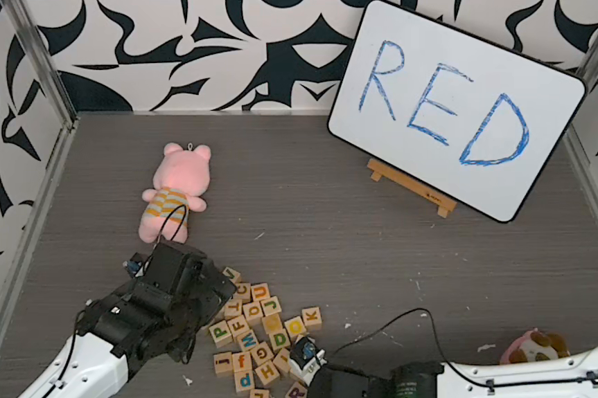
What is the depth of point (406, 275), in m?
0.97
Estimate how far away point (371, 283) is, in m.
0.97
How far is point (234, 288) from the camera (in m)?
0.75
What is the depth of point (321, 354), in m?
0.72
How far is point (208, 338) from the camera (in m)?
0.87
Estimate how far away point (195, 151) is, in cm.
106.5
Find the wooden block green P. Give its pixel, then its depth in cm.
(220, 333), 87.4 cm
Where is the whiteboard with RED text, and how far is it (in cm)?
(479, 122), 95.1 cm
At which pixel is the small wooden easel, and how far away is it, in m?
(445, 203), 1.019 m
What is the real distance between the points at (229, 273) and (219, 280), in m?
0.19
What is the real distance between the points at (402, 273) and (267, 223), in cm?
27.8
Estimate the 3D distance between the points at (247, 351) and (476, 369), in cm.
42.2
